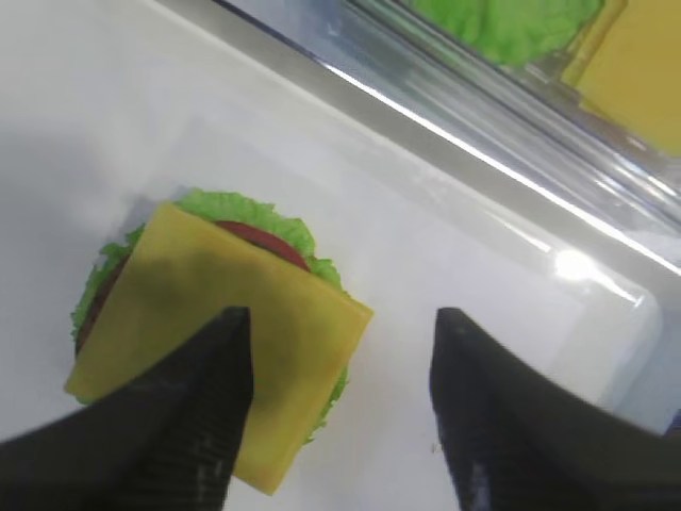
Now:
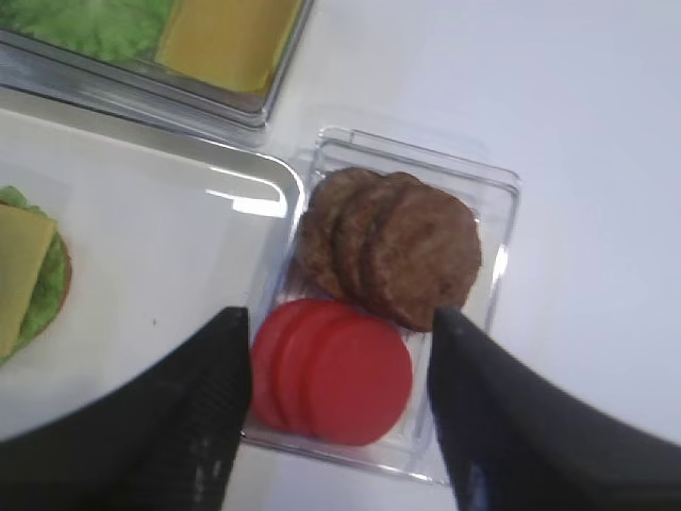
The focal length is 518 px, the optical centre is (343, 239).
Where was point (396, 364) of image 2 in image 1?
out of view
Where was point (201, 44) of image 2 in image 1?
[658, 74]
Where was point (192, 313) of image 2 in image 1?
hidden
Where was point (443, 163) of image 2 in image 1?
out of view
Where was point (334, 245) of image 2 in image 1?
out of view
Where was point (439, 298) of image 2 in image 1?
out of view
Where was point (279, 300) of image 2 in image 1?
hidden
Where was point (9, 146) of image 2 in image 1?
[293, 142]
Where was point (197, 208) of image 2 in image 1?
[527, 299]
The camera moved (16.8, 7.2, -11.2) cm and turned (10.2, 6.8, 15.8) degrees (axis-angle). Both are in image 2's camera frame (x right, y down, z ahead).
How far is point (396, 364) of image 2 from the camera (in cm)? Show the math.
Match in image 1: out of view, so can't triangulate
Depth: about 33.5 cm
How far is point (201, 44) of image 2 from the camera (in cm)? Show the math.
Match in image 1: (658, 74)
Lens distortion: small
Without the rotation = (658, 74) rotated by (-10.2, -6.8, -15.8) degrees = (529, 114)
Shift in x = 529 - 201 = 328 px
Pixels from centre = 529 - 343 = 186 px
Depth = (focal length * move right - pixels from centre * move ahead) / shift = (518 * 16.8 - 186 * (-11.2)) / 328 = (8702.4 - (-2083.2)) / 328 = 10785.6 / 328 = 32.9 cm
